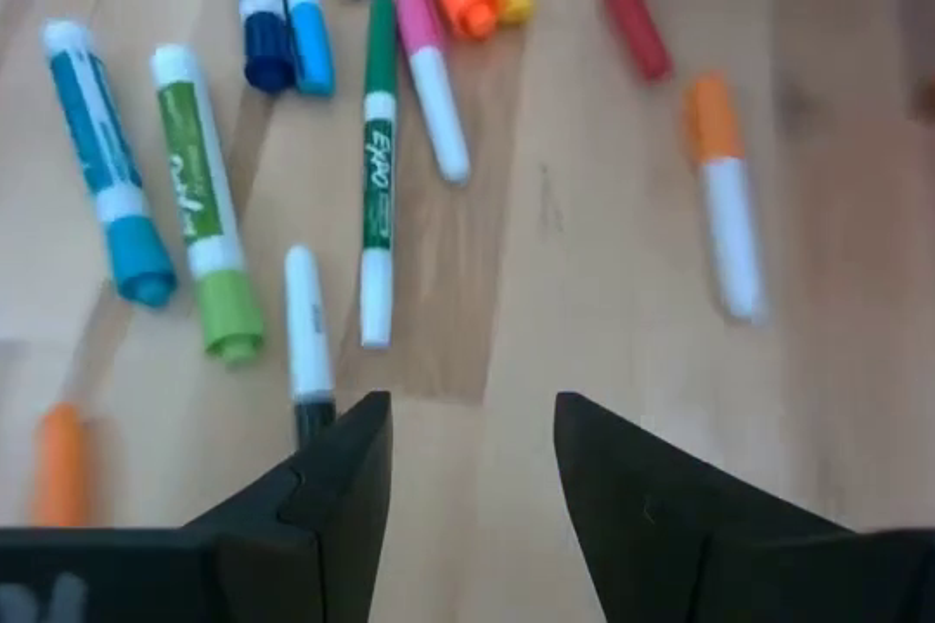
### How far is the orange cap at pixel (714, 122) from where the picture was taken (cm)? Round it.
roughly 18 cm

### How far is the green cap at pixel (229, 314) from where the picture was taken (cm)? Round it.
roughly 17 cm

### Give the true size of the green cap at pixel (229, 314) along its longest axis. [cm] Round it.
roughly 3 cm

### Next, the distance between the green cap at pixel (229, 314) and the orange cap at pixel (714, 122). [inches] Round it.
roughly 6 in

